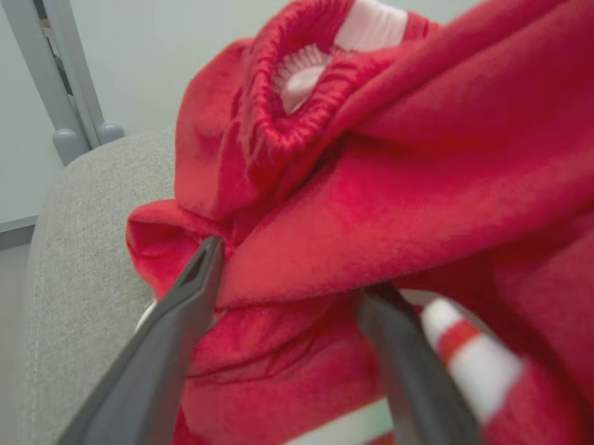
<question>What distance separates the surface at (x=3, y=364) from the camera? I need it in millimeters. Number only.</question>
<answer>431</answer>
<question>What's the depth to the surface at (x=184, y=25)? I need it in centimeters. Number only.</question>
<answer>49.4</answer>
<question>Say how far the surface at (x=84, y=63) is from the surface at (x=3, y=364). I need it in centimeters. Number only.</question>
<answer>51.6</answer>
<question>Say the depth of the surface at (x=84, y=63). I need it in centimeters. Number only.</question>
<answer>45.6</answer>
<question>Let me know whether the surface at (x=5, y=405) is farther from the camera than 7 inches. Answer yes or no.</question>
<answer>Yes.</answer>
